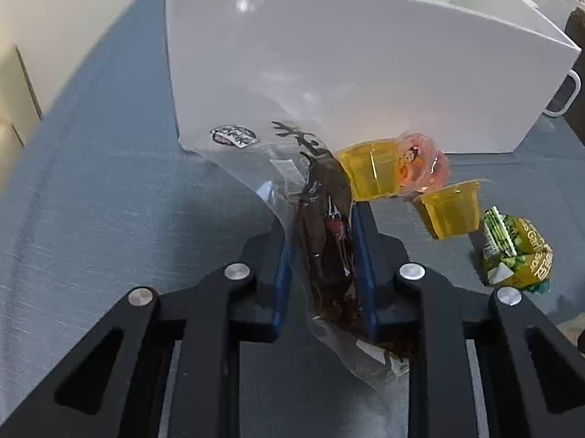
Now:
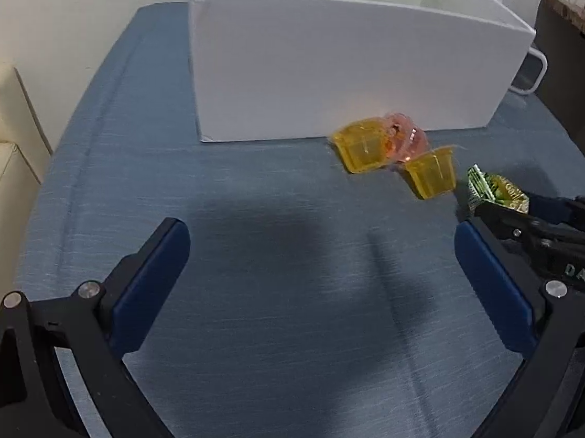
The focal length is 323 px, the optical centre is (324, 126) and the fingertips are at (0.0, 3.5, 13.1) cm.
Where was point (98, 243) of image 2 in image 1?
[54, 258]
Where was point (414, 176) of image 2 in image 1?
[431, 210]
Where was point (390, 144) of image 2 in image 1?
[406, 170]
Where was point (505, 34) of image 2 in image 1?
[545, 47]
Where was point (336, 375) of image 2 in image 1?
out of view
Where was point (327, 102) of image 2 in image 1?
[330, 110]
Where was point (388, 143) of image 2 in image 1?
[404, 168]
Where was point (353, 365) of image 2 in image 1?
out of view
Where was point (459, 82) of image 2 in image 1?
[492, 98]
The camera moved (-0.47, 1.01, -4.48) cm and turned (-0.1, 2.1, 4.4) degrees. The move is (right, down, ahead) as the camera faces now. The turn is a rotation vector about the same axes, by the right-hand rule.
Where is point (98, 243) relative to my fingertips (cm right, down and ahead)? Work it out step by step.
Same point in image 1: (54, 258)
Lens distortion: too large to triangulate
Depth ≈ 16.2 cm
Right of the camera ≈ -14.6 cm
Down from the camera ≈ 7.6 cm
Offset = (right, down, depth) − fingertips = (-14.6, 7.6, 16.2) − (0.0, 3.5, 13.1) = (-14.6, 4.1, 3.1) cm
Is that point where the fingertips would close? no
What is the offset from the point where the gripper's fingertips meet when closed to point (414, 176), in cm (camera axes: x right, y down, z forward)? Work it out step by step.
Same point in image 1: (431, 210)
Lens distortion: too large to triangulate
Depth ≈ 23.0 cm
Right of the camera ≈ 6.7 cm
Down from the camera ≈ 3.7 cm
Offset = (right, down, depth) − fingertips = (6.7, 3.7, 23.0) − (0.0, 3.5, 13.1) = (6.7, 0.2, 9.9) cm
Is that point where the fingertips would close? no
